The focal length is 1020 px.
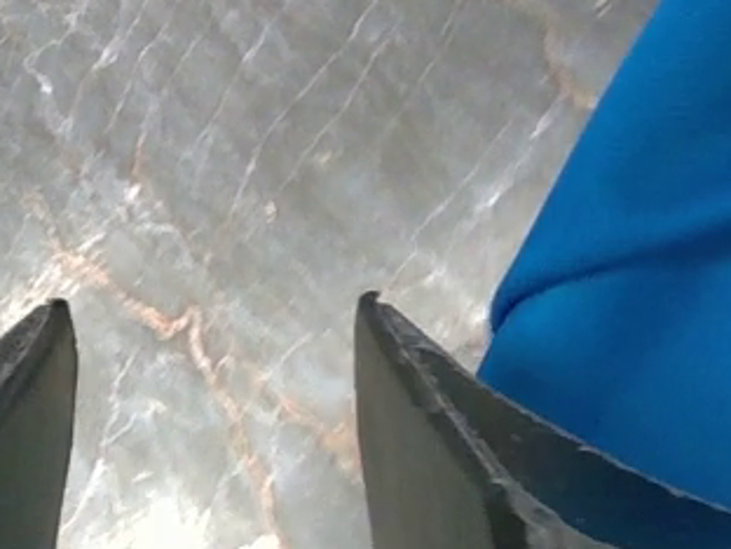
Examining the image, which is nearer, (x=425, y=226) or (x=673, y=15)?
(x=673, y=15)

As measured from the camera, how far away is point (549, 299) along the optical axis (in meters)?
0.161

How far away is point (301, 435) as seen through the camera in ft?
0.633

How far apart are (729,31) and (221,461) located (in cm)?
11.9

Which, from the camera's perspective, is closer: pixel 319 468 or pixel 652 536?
pixel 652 536

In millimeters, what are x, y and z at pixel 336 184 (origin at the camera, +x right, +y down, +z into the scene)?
(-6, -17, 195)

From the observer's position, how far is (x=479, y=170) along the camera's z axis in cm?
18.0

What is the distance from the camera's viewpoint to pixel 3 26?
25.3cm

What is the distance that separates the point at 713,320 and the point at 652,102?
1.28 inches

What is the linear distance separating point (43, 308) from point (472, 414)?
6.5cm

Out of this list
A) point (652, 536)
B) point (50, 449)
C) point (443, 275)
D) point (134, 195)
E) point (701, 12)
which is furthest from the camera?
point (134, 195)

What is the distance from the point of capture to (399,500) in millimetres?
115

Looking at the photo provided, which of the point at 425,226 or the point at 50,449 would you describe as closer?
the point at 50,449

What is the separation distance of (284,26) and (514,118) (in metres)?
0.055

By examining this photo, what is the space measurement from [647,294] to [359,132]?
0.064 metres

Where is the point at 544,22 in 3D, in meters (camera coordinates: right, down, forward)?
(0.030, -0.043, 0.176)

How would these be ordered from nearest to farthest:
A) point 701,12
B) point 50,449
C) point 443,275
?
point 50,449 → point 701,12 → point 443,275

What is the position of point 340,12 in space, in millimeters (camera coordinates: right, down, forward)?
(-5, -52, 198)

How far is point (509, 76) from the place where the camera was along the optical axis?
0.587 ft

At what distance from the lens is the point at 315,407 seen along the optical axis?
0.630 ft

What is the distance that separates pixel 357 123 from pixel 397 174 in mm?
14

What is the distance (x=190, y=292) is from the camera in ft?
0.691

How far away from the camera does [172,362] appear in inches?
8.31
